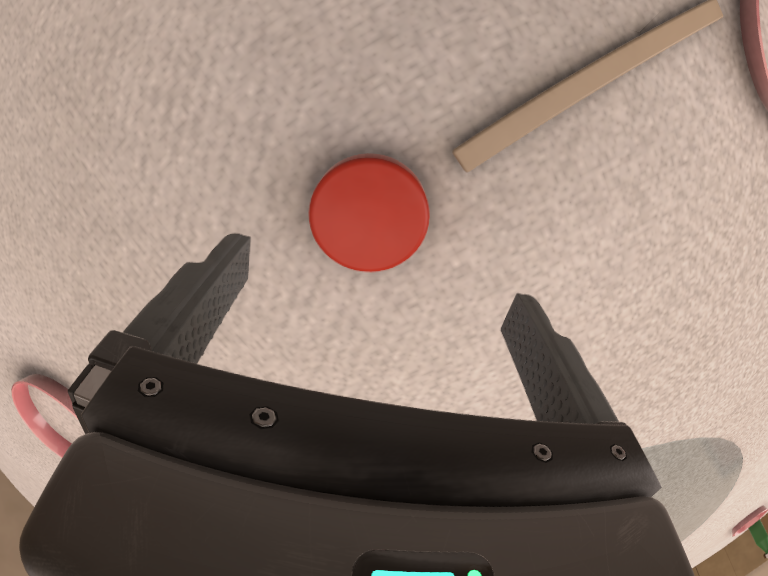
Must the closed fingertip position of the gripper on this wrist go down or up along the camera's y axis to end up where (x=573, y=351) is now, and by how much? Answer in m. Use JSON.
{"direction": "down", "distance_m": 0.023}

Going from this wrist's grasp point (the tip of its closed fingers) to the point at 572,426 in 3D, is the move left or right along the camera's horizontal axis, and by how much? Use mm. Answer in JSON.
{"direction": "right", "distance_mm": 40}

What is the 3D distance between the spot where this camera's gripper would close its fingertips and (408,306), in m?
0.11

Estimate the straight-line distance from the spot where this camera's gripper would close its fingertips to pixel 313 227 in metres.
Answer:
0.08

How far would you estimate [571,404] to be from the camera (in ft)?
0.33

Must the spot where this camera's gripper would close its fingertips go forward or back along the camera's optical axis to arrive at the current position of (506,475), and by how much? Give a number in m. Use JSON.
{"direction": "back", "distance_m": 0.096}

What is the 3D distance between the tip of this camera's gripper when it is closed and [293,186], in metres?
0.11

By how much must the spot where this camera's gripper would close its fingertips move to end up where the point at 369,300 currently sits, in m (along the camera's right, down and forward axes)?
(-0.010, 0.010, 0.108)

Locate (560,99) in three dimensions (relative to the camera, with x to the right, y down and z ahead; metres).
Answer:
(0.102, -0.109, 0.183)

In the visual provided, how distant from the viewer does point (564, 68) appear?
18.2 centimetres

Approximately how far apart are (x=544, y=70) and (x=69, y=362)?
0.49m

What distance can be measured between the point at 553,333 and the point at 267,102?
0.630 feet

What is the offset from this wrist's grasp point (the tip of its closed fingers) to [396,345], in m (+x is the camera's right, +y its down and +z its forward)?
(0.009, 0.044, 0.127)

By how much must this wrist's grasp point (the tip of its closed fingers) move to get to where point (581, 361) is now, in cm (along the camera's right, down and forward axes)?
(6.8, 2.6, -3.6)

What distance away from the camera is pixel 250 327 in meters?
0.27

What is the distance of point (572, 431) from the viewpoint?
6.8 centimetres

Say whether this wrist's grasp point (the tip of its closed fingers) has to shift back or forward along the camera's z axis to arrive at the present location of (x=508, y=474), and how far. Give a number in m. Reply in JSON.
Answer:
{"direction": "back", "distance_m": 0.096}

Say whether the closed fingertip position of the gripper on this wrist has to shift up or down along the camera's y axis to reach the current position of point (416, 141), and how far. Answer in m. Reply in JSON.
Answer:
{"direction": "up", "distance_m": 0.084}

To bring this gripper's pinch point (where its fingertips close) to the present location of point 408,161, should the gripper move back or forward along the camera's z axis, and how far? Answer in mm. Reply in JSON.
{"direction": "forward", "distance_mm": 61}

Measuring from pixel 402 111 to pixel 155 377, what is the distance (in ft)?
0.63
